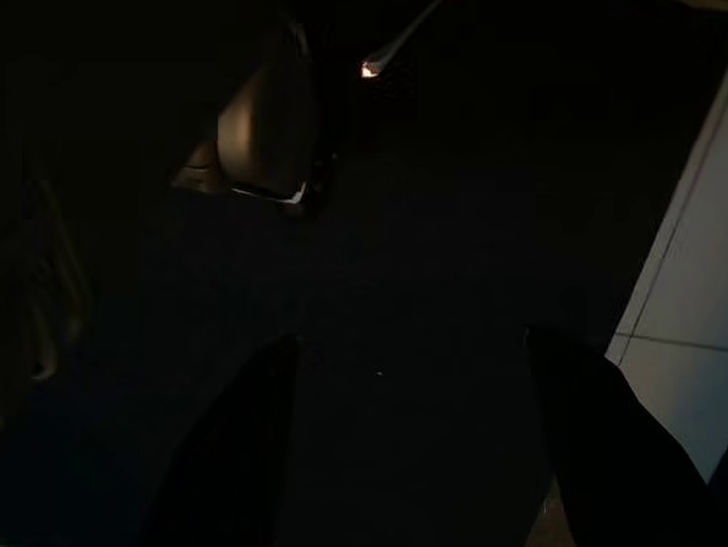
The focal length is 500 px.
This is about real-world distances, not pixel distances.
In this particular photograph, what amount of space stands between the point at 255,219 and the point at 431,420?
34.5 cm

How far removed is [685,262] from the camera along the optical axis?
61.5 centimetres

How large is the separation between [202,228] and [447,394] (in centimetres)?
36.9

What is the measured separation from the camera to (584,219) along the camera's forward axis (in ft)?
1.911

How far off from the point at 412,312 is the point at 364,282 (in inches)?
2.84

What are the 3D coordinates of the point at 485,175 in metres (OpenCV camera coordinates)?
(0.138, -0.111, 0.559)

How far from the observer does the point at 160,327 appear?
0.625 meters

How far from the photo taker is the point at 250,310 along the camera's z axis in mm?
607

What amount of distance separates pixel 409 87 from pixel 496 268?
0.233 m

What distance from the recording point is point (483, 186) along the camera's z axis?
0.563 m

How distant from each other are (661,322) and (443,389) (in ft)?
0.983

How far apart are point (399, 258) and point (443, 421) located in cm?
23.4

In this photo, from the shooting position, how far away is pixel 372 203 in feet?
1.850

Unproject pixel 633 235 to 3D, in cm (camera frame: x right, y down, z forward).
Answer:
(32.8, -4.6, 59.4)

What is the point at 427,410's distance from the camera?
0.651 meters

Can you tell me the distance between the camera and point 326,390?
644 mm

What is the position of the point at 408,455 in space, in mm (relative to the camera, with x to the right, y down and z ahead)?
(61, 250, 681)

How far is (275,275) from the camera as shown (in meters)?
0.592
